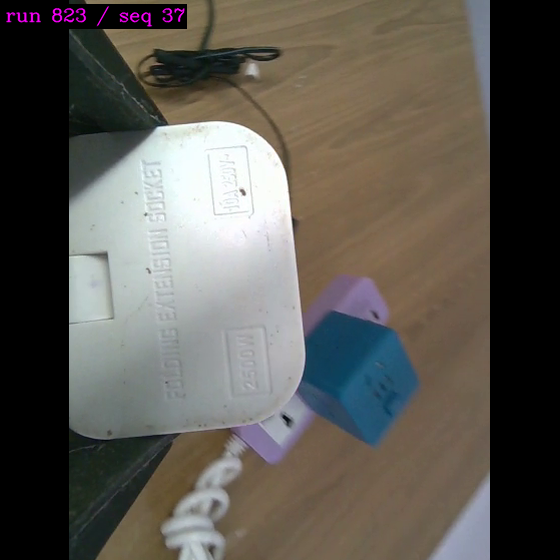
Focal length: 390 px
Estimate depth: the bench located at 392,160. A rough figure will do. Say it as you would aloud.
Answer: thirty-seven centimetres
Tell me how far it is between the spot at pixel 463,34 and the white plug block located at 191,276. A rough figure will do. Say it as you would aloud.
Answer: forty-seven centimetres
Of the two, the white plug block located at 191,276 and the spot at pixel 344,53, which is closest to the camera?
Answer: the white plug block located at 191,276
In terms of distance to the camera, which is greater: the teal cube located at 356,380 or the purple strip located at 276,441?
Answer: the purple strip
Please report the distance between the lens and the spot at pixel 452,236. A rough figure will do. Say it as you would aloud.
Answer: forty-four centimetres
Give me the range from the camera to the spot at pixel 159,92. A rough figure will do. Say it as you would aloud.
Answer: twenty-four centimetres
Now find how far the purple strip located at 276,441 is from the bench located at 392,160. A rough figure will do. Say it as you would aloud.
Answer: twenty-seven centimetres
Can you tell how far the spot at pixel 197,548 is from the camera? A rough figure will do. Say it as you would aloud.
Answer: twenty-five centimetres
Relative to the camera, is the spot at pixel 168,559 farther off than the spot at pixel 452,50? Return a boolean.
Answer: false
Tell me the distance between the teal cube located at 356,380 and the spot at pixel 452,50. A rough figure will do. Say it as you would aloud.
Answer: thirty-seven centimetres
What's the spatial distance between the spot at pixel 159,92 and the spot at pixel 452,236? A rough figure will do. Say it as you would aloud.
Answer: thirty-four centimetres
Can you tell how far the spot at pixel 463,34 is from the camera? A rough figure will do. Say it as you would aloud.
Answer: forty-one centimetres
